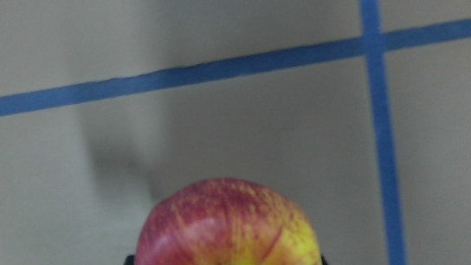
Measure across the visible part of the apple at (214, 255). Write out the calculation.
Physical span ≈ 6.1 cm
Endpoints: (136, 255), (319, 255)
Span in pixels = 319 - 136 = 183 px
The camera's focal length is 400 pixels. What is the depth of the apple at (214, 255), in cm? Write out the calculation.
Depth = focal length × physical span / span in pixels = 400 × 6.1 / 183 = 13.3 cm
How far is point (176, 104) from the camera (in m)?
0.208
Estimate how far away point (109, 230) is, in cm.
21.1
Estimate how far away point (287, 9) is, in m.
0.206
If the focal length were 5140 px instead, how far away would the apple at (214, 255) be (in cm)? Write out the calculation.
Depth = focal length × physical span / span in pixels = 5140 × 6.1 / 183 = 171.3 cm
